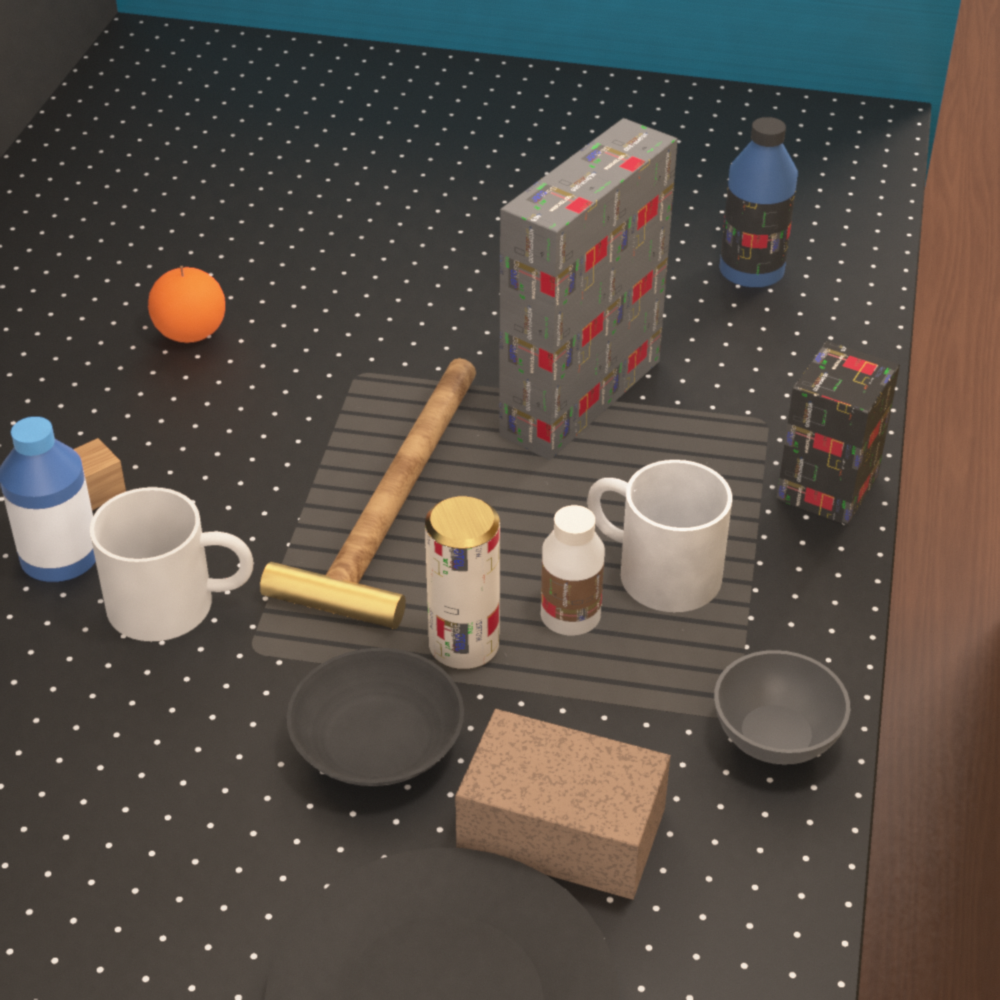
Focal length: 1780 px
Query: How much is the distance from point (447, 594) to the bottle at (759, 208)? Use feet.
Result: 1.9 feet
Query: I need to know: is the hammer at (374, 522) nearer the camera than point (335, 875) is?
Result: No
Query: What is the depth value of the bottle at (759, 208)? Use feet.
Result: 5.4 feet
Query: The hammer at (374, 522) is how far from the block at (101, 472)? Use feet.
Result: 0.8 feet
